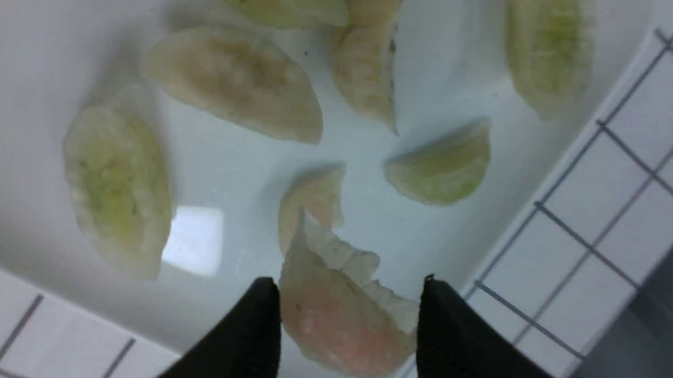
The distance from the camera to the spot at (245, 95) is 0.170 metres.
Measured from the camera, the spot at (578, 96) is 0.192 metres away.
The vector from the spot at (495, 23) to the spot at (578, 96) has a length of 0.046 metres.
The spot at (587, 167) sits 0.240 metres from the camera.
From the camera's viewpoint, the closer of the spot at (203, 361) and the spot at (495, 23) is the spot at (203, 361).
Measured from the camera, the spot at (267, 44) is 0.176 metres away.
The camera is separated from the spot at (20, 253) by 0.173 metres.
